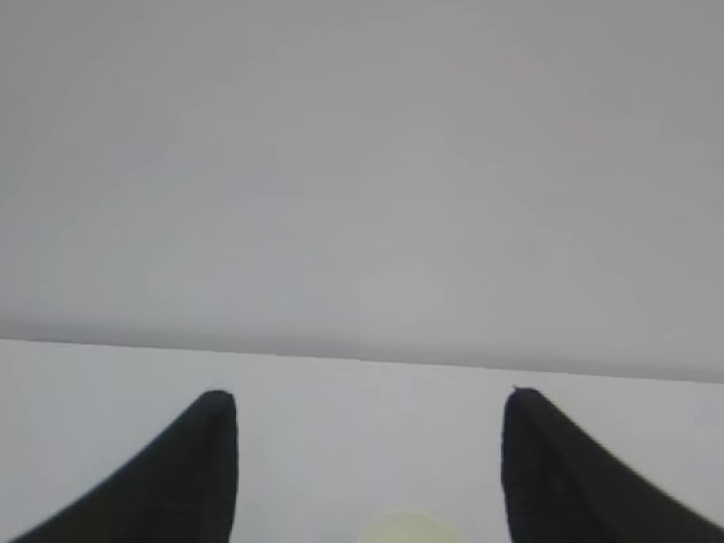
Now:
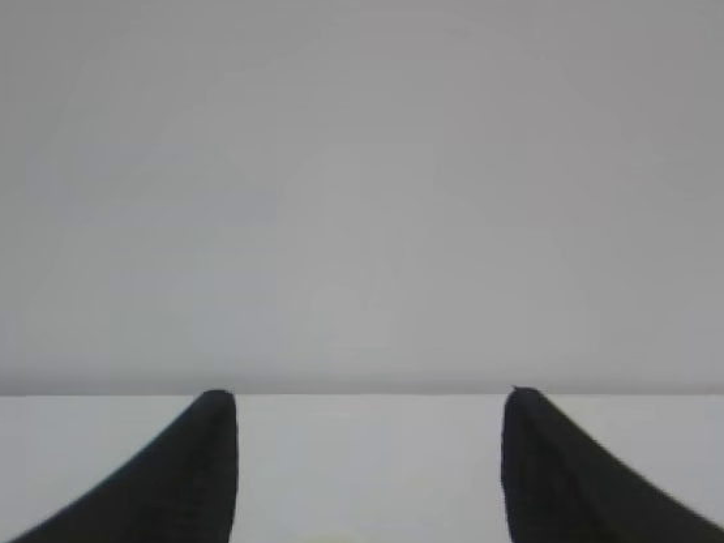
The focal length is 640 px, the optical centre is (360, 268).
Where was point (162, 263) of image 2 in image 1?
[257, 231]
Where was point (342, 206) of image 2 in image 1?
[428, 188]
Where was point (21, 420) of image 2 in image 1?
[131, 365]
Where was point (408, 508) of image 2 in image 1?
[473, 475]
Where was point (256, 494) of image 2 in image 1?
[336, 450]
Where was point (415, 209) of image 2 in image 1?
[499, 193]
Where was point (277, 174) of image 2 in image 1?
[368, 155]
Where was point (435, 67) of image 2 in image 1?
[532, 57]
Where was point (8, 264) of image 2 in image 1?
[121, 225]
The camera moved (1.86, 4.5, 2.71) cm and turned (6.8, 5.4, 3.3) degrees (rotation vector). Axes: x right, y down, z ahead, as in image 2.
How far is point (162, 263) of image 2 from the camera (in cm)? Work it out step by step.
Match in image 1: (257, 231)
Lens distortion: small
Without the rotation = (257, 231) rotated by (-6.8, -5.4, -3.3) degrees = (194, 315)
Shift in y = 315 − 263 = 52 px
Pixels from centre = 315 − 268 = 47 px
Depth = (focal length × move down − pixels from centre × move ahead) ÷ shift = (640 × 4.5 − 47 × 2.71) ÷ 52 = (2880 − 127.37) ÷ 52 = 2752.63 ÷ 52 = 52.9 cm
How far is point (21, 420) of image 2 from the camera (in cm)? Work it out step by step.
Match in image 1: (131, 365)
Lens distortion: small
Without the rotation = (131, 365) rotated by (-6.8, -5.4, -3.3) degrees = (62, 466)
Shift in y = 466 − 420 = 46 px
Pixels from centre = 466 − 268 = 198 px
Depth = (focal length × move down − pixels from centre × move ahead) ÷ shift = (640 × 4.5 − 198 × 2.71) ÷ 46 = (2880 − 536.58) ÷ 46 = 2343.42 ÷ 46 = 50.9 cm
